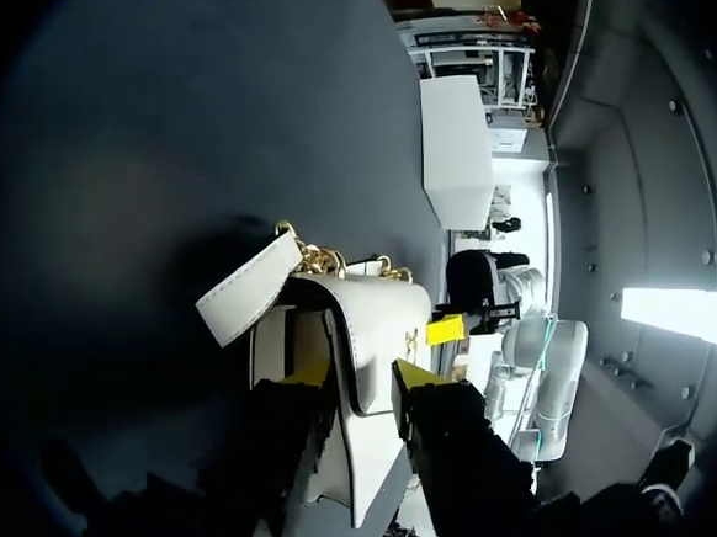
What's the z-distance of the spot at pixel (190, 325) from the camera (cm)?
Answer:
Somewhere near 9.0 cm.
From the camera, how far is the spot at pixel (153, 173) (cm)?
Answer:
7.0 cm or so.
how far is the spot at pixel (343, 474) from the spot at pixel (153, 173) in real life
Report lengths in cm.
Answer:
It comes to 15.3 cm.
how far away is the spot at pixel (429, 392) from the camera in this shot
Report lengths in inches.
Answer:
The camera is 3.3 in from the spot at pixel (429, 392).
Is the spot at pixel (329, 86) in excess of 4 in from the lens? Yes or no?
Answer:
Yes
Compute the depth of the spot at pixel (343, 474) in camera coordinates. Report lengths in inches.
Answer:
The camera is 3.8 in from the spot at pixel (343, 474).
